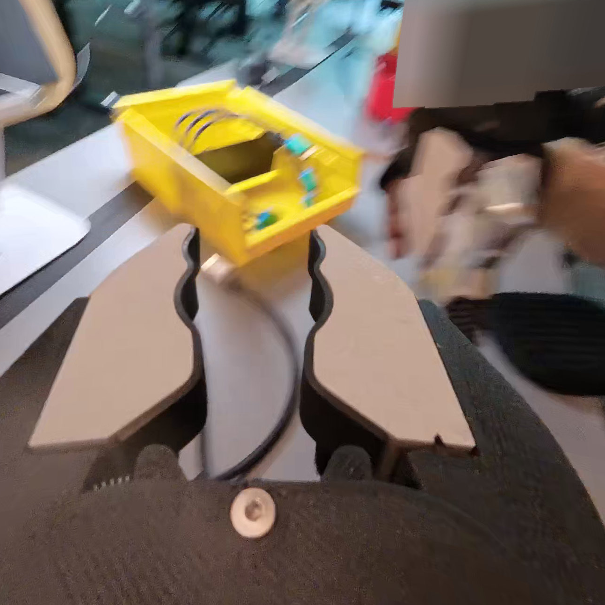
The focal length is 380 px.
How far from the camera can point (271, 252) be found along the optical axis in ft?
1.571

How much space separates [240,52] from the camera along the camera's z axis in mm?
3162

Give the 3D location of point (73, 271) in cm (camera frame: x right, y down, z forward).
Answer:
(-25.5, -3.6, 38.8)

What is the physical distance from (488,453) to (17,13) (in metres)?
0.477

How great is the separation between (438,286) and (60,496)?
0.671ft

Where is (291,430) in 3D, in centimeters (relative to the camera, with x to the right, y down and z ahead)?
(-1.3, 10.5, 33.9)

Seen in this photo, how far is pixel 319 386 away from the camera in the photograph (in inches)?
2.95

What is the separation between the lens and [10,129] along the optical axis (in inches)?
67.28

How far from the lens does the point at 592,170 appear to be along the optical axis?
37.7cm

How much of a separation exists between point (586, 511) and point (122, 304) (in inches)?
3.58

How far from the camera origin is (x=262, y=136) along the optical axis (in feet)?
1.691

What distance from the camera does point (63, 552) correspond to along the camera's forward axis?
4.7cm

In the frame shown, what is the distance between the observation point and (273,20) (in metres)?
4.259

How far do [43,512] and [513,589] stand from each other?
0.060 m

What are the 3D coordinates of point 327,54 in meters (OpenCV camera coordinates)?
(0.078, -0.809, 1.144)

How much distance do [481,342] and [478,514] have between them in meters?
0.432

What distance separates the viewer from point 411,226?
24.3 cm

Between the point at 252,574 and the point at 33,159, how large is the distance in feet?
7.002
